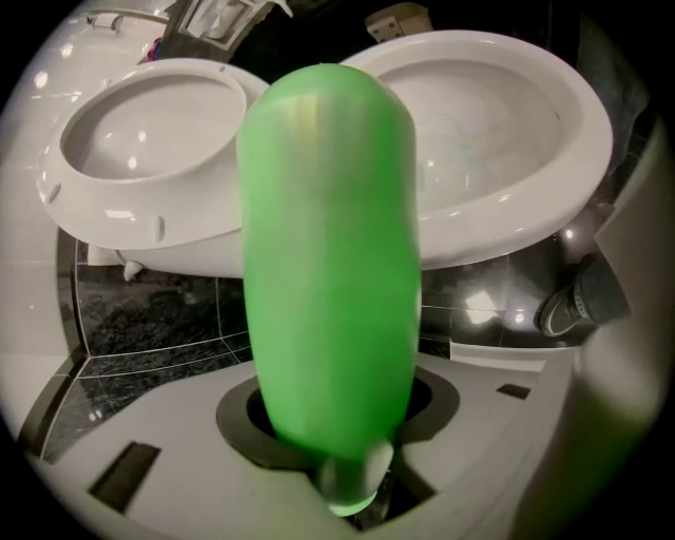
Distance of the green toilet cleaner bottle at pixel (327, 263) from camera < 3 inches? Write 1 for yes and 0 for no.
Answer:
1
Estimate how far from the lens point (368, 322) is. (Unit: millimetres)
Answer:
Around 44 millimetres
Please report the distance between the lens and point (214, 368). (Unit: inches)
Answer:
Around 9.9 inches
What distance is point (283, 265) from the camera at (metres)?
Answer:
Around 0.043 metres
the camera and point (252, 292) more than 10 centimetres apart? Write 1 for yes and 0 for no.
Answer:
0
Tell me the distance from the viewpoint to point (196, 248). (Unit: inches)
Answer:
Around 7.4 inches
